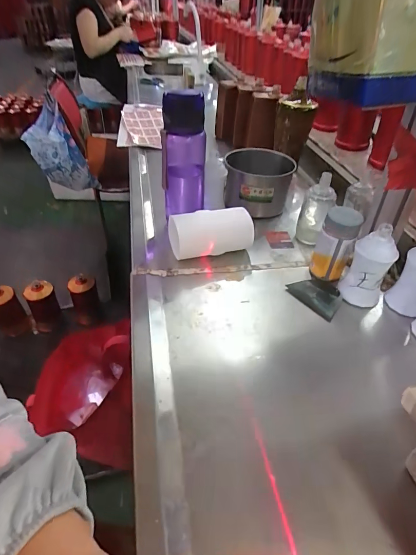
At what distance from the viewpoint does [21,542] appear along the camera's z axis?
8.56 inches

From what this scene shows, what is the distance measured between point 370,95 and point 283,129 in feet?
1.628

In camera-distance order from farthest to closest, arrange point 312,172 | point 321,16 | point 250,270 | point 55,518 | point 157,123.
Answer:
point 157,123 > point 312,172 > point 250,270 > point 321,16 > point 55,518

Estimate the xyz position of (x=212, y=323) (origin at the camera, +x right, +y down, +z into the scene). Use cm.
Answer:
(0.7, 6.2, 47.1)

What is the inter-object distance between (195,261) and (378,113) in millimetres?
657

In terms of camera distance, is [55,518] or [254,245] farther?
[254,245]

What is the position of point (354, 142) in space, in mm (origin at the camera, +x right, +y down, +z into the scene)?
(397, -368, 954)

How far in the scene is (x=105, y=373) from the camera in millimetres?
893

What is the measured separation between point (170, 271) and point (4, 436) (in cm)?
32.2

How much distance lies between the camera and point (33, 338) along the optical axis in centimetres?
121.1

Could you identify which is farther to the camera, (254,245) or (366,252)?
(254,245)

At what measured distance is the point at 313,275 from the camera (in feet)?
1.865

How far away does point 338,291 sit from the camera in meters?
0.522

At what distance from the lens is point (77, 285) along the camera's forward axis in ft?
3.788

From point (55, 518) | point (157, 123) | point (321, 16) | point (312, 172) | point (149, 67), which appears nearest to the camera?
point (55, 518)

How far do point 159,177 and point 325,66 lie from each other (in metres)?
0.686

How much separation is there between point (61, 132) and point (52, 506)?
1.249m

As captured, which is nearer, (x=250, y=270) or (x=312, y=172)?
(x=250, y=270)

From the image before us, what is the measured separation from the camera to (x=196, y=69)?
1668mm

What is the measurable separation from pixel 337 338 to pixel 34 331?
1047 mm

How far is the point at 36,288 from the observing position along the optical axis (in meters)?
1.102

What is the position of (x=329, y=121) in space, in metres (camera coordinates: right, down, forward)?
(0.334, -0.430, 0.965)

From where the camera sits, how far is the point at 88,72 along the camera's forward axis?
6.978 feet
